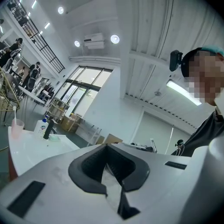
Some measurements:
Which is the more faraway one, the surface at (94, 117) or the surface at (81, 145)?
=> The surface at (94, 117) is the farther one.
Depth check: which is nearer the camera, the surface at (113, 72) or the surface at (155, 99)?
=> It's the surface at (155, 99).
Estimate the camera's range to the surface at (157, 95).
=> Its depth is about 1.59 meters.
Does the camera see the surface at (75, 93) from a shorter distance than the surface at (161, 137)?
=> No.
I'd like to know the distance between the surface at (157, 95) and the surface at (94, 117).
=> About 2.39 meters apart.
